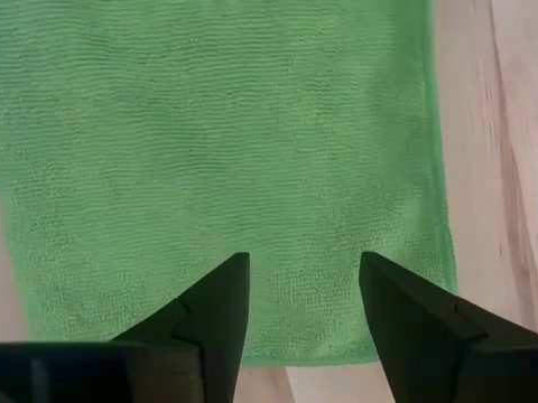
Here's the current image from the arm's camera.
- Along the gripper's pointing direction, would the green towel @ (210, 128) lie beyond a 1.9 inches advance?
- Yes.
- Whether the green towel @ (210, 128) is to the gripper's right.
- No.
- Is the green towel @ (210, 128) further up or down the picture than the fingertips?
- Up.
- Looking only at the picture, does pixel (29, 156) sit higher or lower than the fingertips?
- Higher.
